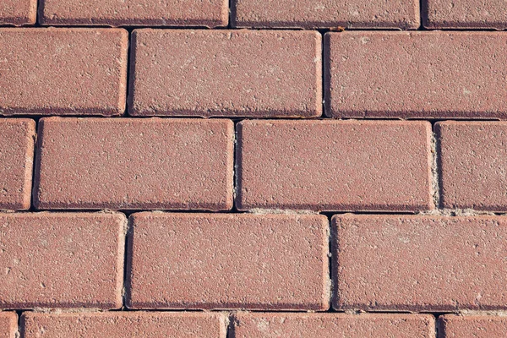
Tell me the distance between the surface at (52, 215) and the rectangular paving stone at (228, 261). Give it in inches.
7
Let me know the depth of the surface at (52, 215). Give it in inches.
28
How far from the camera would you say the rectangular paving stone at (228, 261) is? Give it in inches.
28
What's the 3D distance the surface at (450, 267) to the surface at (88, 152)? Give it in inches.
15
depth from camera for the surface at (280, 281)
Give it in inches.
28
